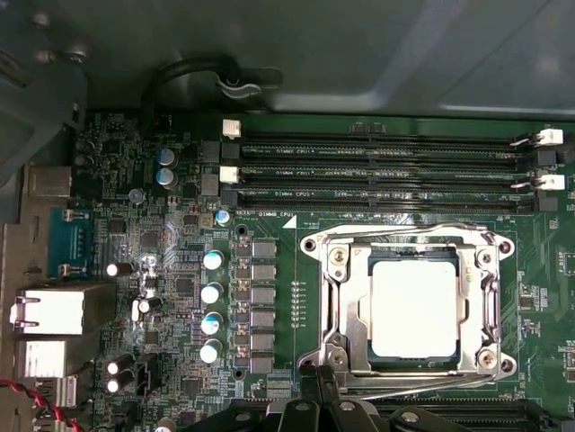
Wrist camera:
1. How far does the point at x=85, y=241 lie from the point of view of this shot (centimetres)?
16.2
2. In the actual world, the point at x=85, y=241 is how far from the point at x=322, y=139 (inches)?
4.7
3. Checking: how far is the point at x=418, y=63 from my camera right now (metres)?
0.129
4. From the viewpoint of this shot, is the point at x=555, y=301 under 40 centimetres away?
yes
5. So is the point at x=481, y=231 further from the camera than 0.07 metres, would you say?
yes
